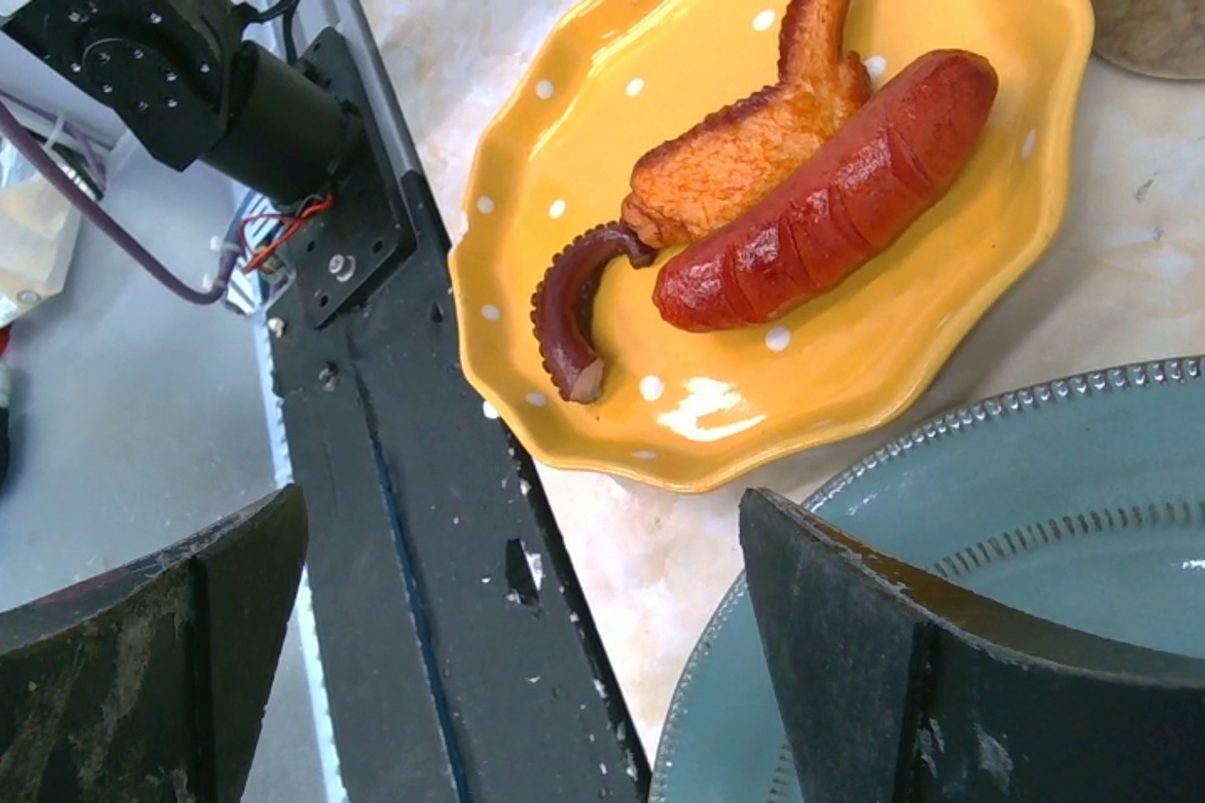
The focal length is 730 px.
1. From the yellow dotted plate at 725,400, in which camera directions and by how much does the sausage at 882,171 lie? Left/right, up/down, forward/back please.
2.7 cm right, 5.3 cm up, 3.8 cm back.
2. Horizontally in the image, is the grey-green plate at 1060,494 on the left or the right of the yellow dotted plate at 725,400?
Right.
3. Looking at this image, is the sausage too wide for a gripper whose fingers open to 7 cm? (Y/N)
N.
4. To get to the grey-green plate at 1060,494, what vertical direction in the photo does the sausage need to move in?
Down.
